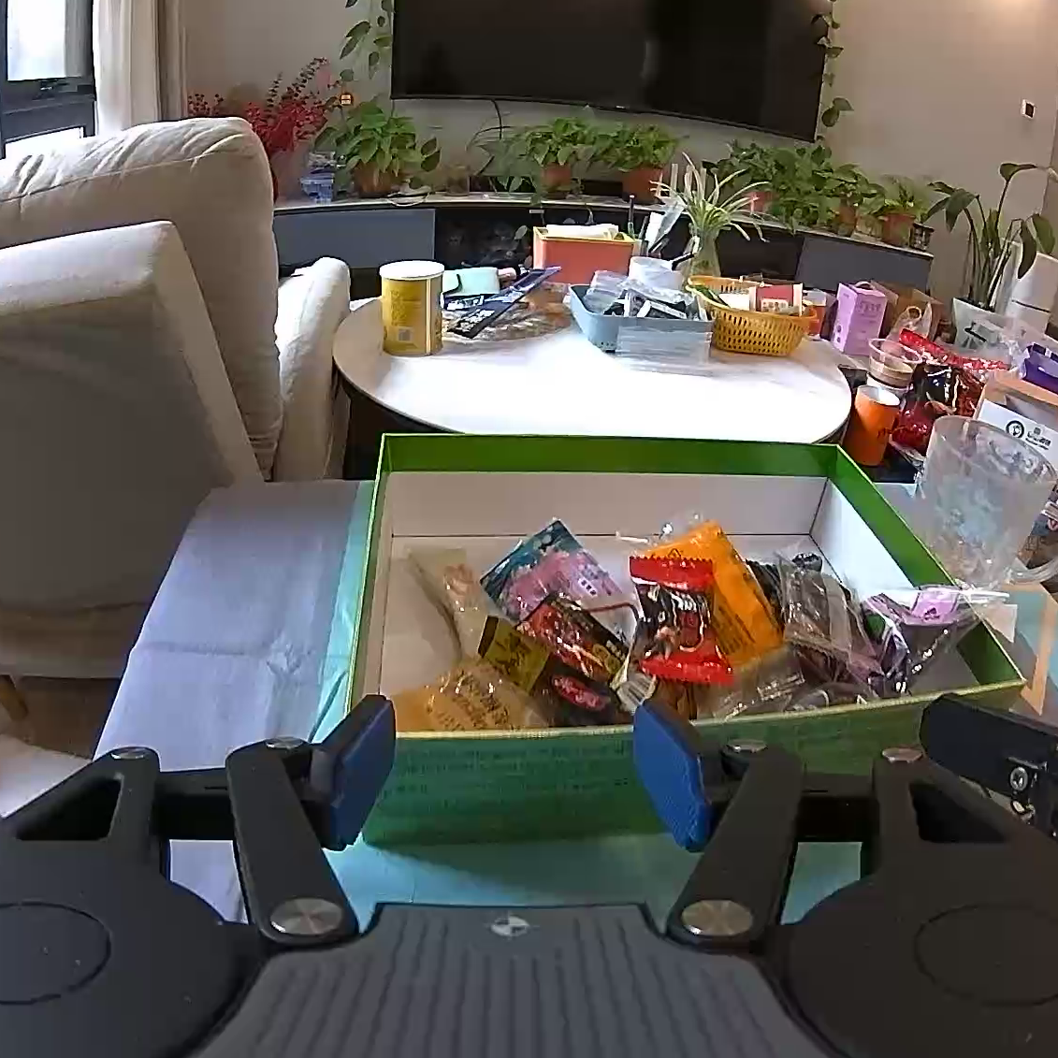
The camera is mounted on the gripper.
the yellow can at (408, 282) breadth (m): 0.08
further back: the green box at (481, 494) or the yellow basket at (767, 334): yellow basket
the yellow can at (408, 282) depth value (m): 0.86
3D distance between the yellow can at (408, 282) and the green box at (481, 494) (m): 0.57
